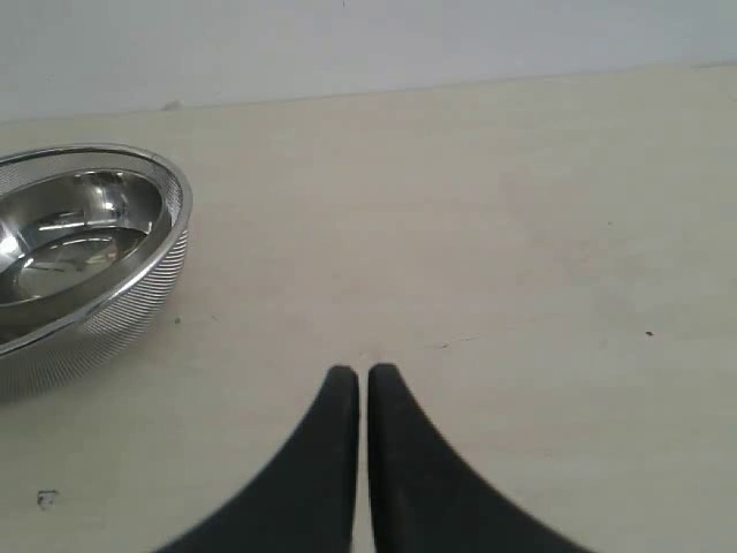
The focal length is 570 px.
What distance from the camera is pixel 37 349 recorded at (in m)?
0.270

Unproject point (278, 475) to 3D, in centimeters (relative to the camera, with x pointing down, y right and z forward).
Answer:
(3.1, -1.2, 8.0)

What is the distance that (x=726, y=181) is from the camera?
455 mm

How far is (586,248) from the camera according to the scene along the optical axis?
15.63 inches

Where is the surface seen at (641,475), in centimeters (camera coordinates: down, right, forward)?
(10.1, 12.4, 25.9)

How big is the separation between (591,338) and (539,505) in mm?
113

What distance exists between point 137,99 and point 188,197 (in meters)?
0.367

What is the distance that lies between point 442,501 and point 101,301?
257 millimetres

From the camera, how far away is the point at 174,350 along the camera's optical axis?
345 millimetres

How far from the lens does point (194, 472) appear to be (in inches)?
10.89

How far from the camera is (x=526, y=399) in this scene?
29.7 centimetres

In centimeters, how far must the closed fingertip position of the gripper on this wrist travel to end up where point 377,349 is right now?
21.5

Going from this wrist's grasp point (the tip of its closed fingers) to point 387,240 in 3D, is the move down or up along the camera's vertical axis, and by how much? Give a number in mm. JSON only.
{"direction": "up", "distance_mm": 41}

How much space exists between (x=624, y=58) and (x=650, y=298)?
40.5 centimetres

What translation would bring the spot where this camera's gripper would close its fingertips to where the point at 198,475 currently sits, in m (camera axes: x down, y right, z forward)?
(0.076, -0.080, 0.155)

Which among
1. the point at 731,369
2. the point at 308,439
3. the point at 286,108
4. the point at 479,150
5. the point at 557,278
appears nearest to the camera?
the point at 308,439

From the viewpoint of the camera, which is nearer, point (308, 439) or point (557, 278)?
point (308, 439)

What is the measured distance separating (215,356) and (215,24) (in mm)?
417

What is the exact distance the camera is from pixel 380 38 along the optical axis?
0.627 metres

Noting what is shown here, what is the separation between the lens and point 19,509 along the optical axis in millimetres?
267

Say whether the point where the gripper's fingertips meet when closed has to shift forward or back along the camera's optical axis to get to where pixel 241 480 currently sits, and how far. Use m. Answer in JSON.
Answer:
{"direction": "forward", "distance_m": 0.150}

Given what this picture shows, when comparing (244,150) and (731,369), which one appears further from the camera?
(244,150)

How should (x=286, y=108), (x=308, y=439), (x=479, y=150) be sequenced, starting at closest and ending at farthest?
(x=308, y=439), (x=479, y=150), (x=286, y=108)

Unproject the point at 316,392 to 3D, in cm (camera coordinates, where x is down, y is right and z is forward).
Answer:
(7.7, -2.8, 31.0)

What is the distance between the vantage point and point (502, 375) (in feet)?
1.022

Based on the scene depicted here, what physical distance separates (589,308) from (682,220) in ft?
0.419

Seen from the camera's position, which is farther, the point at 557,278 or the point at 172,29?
the point at 172,29
